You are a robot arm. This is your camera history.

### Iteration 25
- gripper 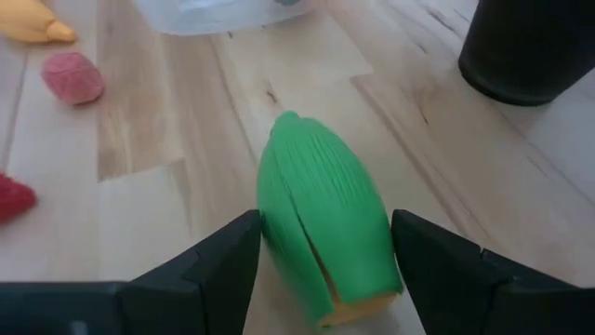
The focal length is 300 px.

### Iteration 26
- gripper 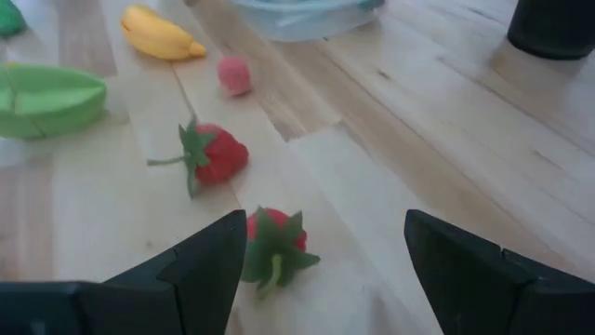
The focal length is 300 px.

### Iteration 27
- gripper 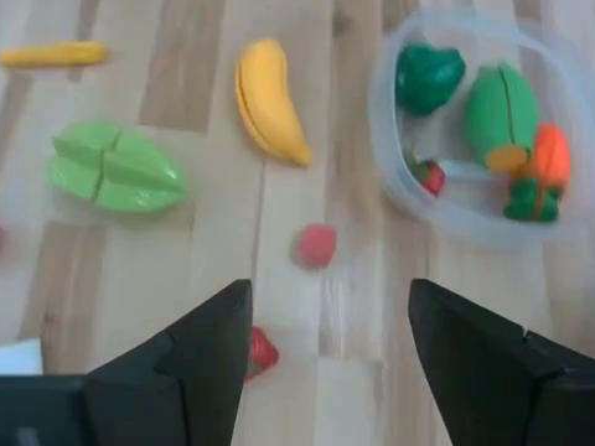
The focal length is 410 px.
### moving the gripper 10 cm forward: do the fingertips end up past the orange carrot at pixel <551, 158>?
No

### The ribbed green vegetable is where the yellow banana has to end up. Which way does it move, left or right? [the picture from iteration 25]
Right

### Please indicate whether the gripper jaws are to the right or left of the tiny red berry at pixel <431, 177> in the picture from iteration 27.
Left

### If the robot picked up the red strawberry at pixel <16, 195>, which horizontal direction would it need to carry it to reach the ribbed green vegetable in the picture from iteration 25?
Right

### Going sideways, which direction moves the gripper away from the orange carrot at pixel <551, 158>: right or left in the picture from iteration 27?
Left

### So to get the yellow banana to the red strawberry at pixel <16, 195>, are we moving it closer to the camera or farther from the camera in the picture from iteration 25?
Closer

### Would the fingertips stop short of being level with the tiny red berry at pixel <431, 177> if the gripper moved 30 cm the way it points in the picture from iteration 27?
No

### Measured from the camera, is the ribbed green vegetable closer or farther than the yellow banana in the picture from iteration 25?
Closer

